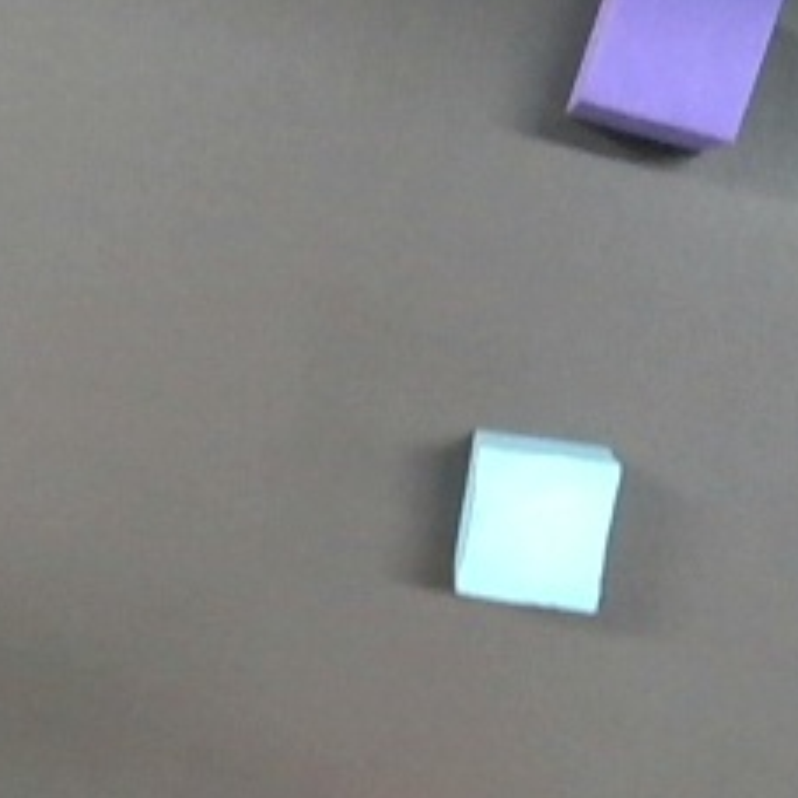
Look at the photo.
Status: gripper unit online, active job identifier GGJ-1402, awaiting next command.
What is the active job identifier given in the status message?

GGJ-1402

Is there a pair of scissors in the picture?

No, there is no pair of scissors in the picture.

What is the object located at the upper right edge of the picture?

A purple block

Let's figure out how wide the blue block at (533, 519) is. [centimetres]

about 6.3 centimeters

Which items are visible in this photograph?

A purple block and a pale blue block are visible on a grey surface.

